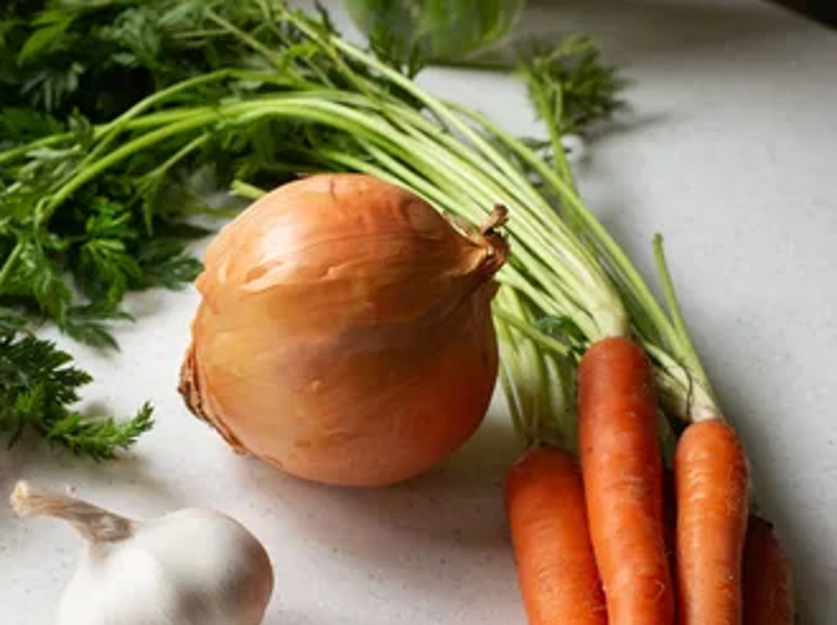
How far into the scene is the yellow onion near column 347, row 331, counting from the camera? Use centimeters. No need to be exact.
74

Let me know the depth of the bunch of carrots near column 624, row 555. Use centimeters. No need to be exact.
73

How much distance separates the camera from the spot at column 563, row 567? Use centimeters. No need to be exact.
74

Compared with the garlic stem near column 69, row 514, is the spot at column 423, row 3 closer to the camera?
nope

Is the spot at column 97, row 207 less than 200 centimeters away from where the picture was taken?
yep

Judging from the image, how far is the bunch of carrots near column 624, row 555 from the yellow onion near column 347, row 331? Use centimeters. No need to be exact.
10

